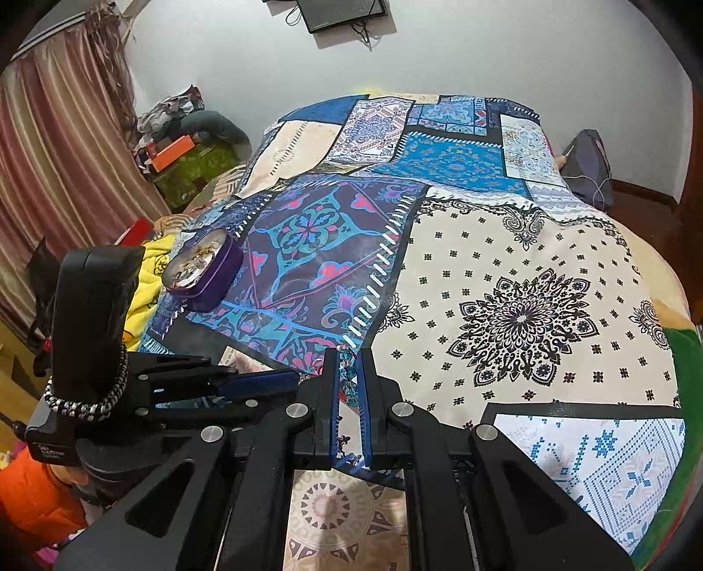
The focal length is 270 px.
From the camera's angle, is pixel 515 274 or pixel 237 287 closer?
pixel 515 274

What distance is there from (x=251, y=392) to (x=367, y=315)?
0.11 m

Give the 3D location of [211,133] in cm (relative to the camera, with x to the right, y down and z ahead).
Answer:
(-83.0, -98.9, 135.5)

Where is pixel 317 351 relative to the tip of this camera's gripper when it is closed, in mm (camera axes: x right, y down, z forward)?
(-20, 9, 70)

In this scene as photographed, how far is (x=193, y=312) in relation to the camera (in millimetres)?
261

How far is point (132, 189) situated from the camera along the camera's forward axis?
53.03 inches

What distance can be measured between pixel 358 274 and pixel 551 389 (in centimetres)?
17.5

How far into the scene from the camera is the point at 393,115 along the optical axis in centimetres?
57.5

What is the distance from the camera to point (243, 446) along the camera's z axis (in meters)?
0.06

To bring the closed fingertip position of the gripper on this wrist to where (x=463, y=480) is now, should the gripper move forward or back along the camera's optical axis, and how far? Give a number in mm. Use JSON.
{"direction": "back", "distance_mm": 71}

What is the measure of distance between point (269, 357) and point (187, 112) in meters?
1.81

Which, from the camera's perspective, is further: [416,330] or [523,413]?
[416,330]

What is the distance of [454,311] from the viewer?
0.20 meters

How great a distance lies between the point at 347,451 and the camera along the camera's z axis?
0.14 metres

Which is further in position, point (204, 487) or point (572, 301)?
point (572, 301)

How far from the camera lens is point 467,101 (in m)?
0.53

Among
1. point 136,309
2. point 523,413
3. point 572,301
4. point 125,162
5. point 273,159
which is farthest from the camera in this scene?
point 125,162

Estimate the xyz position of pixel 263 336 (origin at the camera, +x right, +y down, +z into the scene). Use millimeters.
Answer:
(-66, 38, 218)

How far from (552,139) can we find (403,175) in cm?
131.0

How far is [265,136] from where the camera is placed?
66.1cm

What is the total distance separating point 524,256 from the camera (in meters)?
0.19

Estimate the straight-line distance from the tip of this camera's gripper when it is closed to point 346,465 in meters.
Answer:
0.07

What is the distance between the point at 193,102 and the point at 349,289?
73.40 inches

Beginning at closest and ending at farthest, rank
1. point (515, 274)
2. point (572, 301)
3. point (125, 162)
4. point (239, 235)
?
1. point (572, 301)
2. point (515, 274)
3. point (239, 235)
4. point (125, 162)

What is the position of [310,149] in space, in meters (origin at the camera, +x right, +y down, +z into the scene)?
(-0.079, -0.345, 0.599)

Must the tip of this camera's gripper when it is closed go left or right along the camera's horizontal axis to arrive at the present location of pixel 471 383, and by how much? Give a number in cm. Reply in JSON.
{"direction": "right", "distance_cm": 7.3}

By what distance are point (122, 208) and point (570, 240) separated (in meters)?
2.12
